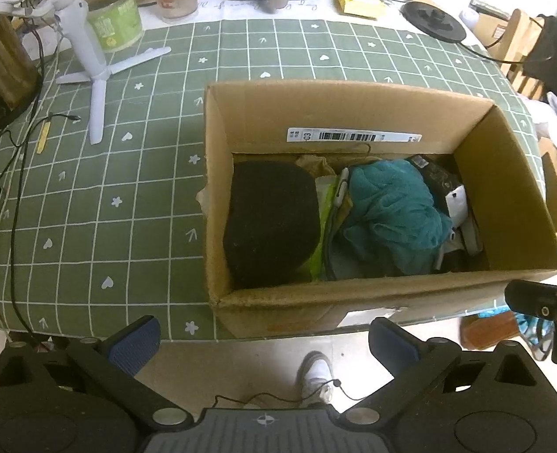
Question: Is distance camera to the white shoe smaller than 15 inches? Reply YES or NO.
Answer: NO

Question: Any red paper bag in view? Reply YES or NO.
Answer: NO

